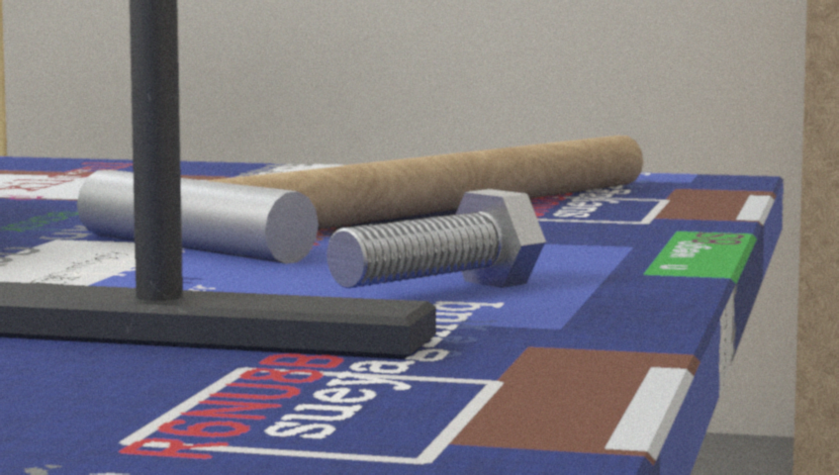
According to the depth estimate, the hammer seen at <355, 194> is 76.7 centimeters from the camera.
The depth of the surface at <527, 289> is 62.8 centimeters.
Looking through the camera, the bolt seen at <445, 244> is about 61.1 centimeters away.
